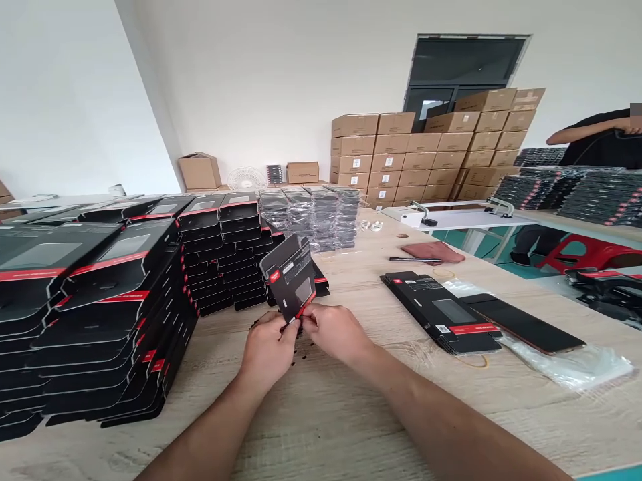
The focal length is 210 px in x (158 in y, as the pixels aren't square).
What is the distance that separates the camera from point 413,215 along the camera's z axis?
1.138 m

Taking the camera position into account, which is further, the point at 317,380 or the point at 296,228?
the point at 296,228

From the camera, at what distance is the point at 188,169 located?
1.921 meters

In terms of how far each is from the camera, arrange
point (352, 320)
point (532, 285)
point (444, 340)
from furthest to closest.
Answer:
point (532, 285)
point (444, 340)
point (352, 320)

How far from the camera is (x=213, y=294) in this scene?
450mm

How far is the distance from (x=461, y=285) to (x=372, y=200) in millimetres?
2208

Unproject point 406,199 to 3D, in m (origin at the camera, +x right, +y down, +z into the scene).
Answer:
(0.981, -0.659, 2.726)

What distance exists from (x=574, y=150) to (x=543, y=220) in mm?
969

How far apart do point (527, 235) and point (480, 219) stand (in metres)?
1.301

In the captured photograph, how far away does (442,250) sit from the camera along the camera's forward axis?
0.788m

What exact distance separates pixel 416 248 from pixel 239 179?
139.0cm

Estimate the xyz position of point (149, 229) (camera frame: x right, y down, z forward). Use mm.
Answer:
(-261, -22, 287)

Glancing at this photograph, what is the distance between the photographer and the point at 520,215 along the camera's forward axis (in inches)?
52.67

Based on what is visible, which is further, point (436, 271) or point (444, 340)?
point (436, 271)

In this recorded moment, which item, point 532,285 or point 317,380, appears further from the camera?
point 532,285

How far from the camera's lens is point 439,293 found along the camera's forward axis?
1.728 ft

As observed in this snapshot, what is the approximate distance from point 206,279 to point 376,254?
0.533 metres

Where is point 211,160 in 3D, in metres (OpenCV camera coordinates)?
(-1.092, -1.052, 1.944)

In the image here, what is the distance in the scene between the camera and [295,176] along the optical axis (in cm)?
229.5

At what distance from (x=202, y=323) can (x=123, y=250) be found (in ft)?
0.998

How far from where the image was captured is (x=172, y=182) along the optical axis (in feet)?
6.221

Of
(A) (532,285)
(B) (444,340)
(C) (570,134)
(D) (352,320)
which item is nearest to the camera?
(D) (352,320)

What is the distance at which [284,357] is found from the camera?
296 mm
